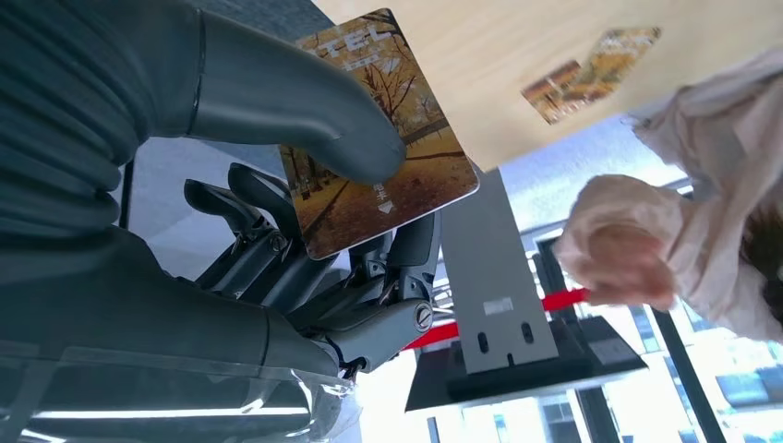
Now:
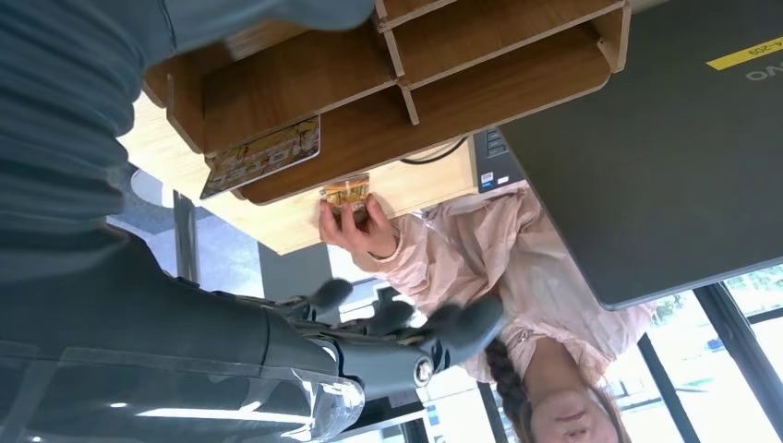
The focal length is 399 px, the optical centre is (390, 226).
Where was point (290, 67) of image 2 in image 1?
out of view
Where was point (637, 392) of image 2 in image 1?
out of view
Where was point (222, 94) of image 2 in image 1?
out of view
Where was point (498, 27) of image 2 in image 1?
out of view
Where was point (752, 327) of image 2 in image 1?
out of view
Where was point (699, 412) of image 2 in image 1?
out of view
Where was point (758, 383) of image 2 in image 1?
out of view
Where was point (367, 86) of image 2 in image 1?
out of view
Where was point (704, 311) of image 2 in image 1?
out of view
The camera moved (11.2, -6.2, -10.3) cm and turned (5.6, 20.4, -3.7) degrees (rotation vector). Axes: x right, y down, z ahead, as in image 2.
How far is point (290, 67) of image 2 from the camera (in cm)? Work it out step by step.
Same point in image 1: out of view, so can't triangulate
Estimated depth ≈ 19.9 cm
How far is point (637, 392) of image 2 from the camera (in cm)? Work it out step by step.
Same point in image 1: out of view, so can't triangulate
Estimated depth ≈ 345.6 cm
